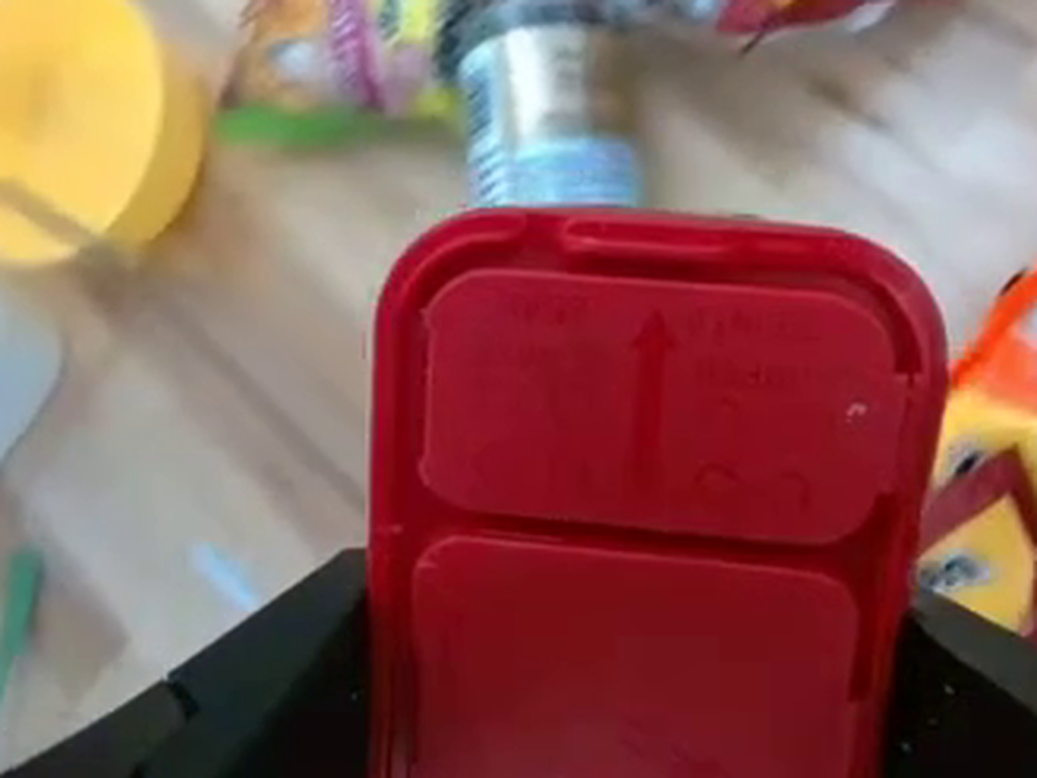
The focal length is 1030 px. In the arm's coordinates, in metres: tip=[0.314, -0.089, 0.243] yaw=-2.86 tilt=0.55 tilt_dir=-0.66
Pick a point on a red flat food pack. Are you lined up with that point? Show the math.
Red flat food pack: pixel (644, 565)
Where the gripper would land: (615, 599)
Offset right in the image ≈ 0.007 m
Offset up in the image ≈ 0.004 m
Image right, in the arm's axes = (cos(yaw), sin(yaw)) = (cos(-2.86), sin(-2.86)) = (-0.961, -0.278)
Image up, in the arm's axes = (-sin(yaw), cos(yaw)) = (0.278, -0.961)
Move = offset right · image right + offset up · image up = 0.007 · (-0.961, -0.278) + 0.004 · (0.278, -0.961) = (-0.006, -0.006) m
Goal = tip + move = (0.314, -0.089) + (-0.006, -0.006) = (0.308, -0.095) m
Length of the move = √((-0.006)² + (-0.006)²) = 0.008 m
Lined up (within 0.02 m)? 0.008 < 0.02, so yes
